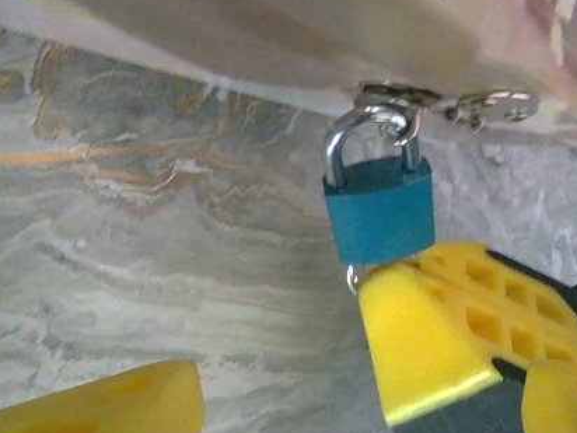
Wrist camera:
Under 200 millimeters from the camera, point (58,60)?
yes

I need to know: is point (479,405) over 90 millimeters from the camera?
yes

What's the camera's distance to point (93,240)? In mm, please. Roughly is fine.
127 millimeters

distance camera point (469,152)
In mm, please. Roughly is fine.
262 millimeters

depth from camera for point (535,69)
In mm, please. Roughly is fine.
85 millimeters

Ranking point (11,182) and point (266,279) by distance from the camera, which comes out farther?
point (266,279)

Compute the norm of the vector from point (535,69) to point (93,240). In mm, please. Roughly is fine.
97 millimeters

